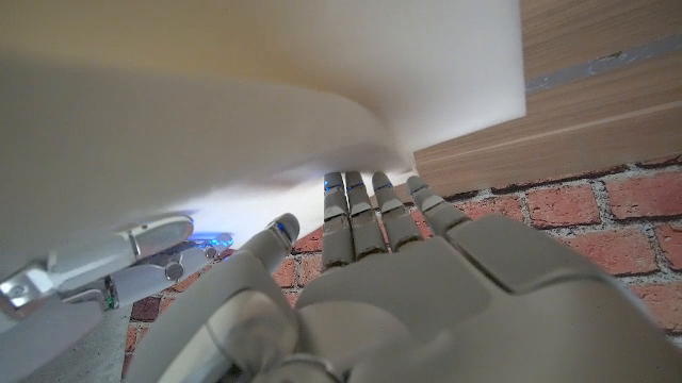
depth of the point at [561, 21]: 6 in.
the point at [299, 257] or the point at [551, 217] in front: The point at [551, 217].
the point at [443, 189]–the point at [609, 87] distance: 9 in.
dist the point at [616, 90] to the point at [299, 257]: 20 in.
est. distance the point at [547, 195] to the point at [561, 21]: 13 in.
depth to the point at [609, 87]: 8 in.
